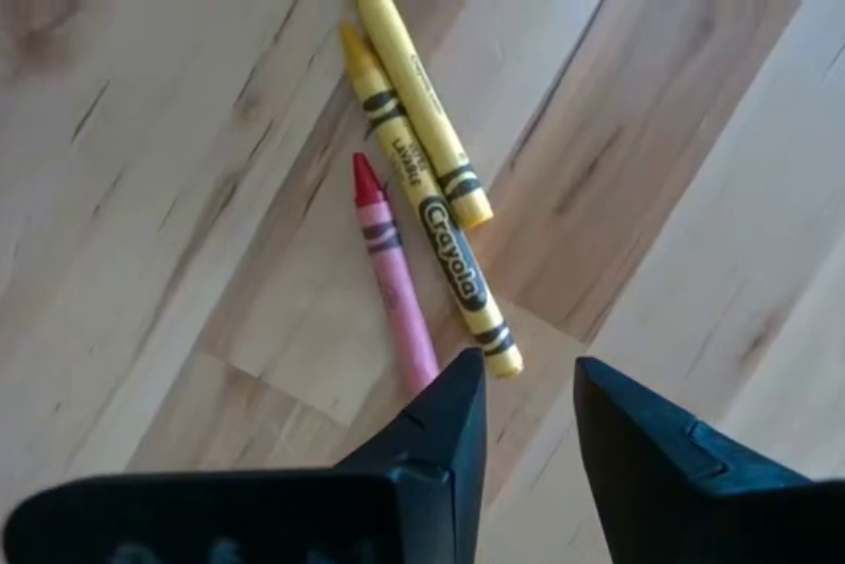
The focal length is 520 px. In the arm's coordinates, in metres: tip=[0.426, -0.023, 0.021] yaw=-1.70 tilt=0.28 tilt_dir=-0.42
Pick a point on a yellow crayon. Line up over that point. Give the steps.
Yellow crayon: at (374, 88)
Where the gripper would land: (525, 348)
Gap right in the picture ≈ -0.038 m
Gap up in the picture ≈ 0.064 m
Picture right, in the arm's axes = (cos(yaw), sin(yaw)) = (cos(-1.70), sin(-1.70)) = (-0.129, -0.992)
Picture up, in the arm's axes = (-sin(yaw), cos(yaw)) = (0.992, -0.129)
Move = gap right · picture right + gap up · picture up = -0.038 · (-0.129, -0.992) + 0.064 · (0.992, -0.129) = (0.068, 0.029) m
New position = tip + move = (0.426, -0.023) + (0.068, 0.029) = (0.494, 0.006) m
Length of the move = √(0.068² + 0.029²) = 0.074 m
Lined up to begin with (within 0.02 m)? 0.074 ≥ 0.02, so no
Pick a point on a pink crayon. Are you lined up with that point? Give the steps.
Pink crayon: at (383, 243)
Where the gripper would land: (525, 348)
Gap right in the picture ≈ -0.036 m
Gap up in the picture ≈ 0.028 m
Picture right, in the arm's axes = (cos(yaw), sin(yaw)) = (cos(-1.70), sin(-1.70)) = (-0.129, -0.992)
Picture up, in the arm's axes = (-sin(yaw), cos(yaw)) = (0.992, -0.129)
Move = gap right · picture right + gap up · picture up = -0.036 · (-0.129, -0.992) + 0.028 · (0.992, -0.129) = (0.032, 0.032) m
New position = tip + move = (0.426, -0.023) + (0.032, 0.032) = (0.458, 0.009) m
Length of the move = √(0.032² + 0.032²) = 0.045 m
Lined up (within 0.02 m)? 0.045 ≥ 0.02, so no
